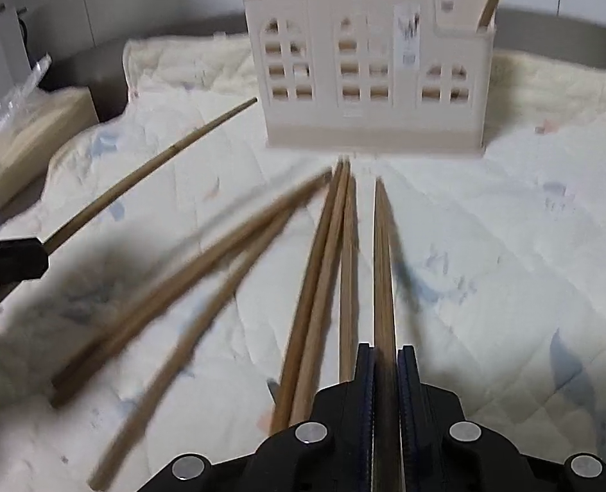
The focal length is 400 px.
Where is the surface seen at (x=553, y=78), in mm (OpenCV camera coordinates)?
(240, -173, 310)

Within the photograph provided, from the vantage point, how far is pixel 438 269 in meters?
0.209

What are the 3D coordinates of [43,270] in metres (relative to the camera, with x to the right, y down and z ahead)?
(-0.142, 0.011, 0.179)

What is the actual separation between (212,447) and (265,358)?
0.051 meters

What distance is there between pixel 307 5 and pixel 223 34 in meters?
0.213

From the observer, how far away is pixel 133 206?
1.043ft

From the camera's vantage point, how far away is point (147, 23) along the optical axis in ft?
1.575

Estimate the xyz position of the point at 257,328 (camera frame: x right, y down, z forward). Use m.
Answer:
(-0.024, 0.042, 0.200)

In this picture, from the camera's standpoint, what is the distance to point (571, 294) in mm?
176

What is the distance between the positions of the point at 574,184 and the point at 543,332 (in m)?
0.156

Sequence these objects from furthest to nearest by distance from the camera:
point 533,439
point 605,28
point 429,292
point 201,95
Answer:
point 201,95
point 605,28
point 429,292
point 533,439

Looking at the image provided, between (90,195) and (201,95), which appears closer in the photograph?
(90,195)

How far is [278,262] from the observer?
0.235 m

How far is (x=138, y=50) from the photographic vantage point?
1.485ft

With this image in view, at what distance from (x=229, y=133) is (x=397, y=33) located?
8.20 inches

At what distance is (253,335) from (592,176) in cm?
28.5

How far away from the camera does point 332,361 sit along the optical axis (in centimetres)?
17.7

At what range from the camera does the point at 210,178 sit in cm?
33.0

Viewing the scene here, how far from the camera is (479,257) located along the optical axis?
211mm

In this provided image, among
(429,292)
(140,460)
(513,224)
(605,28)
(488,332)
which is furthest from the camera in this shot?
(605,28)

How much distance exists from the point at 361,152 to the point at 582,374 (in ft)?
0.786

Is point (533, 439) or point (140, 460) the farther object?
point (140, 460)

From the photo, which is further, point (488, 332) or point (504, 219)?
point (504, 219)
